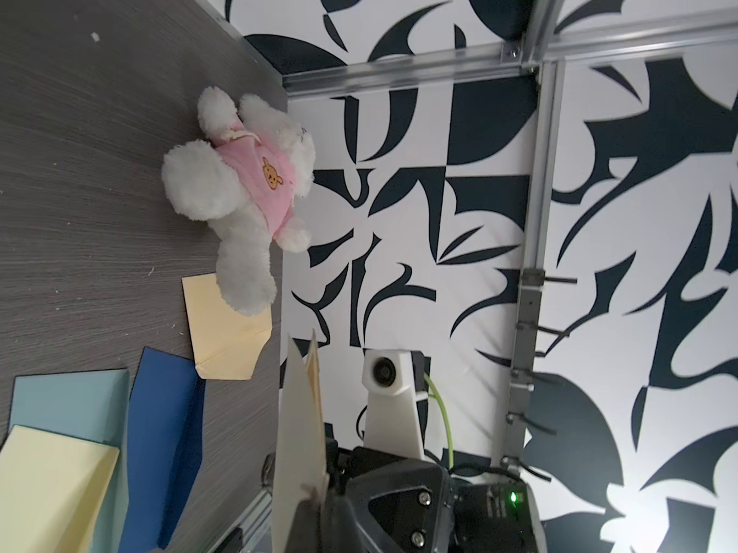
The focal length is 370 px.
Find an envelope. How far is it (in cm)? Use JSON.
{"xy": [165, 406], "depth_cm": 46.4}
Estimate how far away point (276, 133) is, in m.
0.53
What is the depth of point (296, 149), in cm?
53.1
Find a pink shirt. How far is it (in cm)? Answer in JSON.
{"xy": [261, 164], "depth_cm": 48.4}
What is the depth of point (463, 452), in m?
0.71
